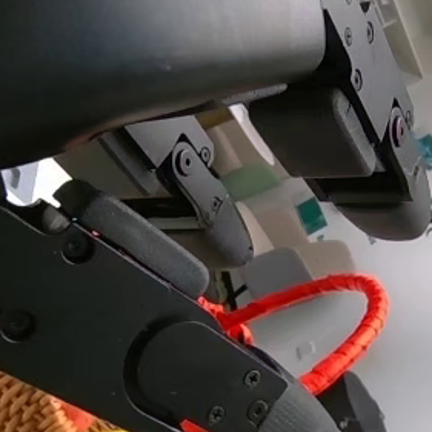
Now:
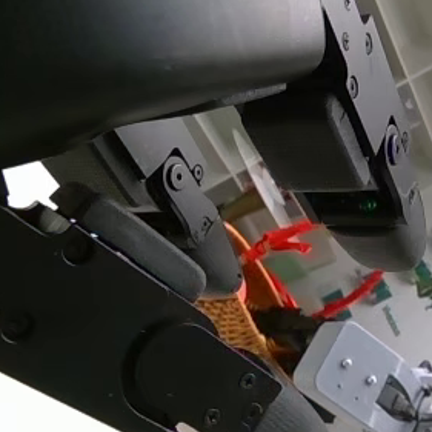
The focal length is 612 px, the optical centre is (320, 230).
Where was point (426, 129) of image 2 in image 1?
[402, 27]
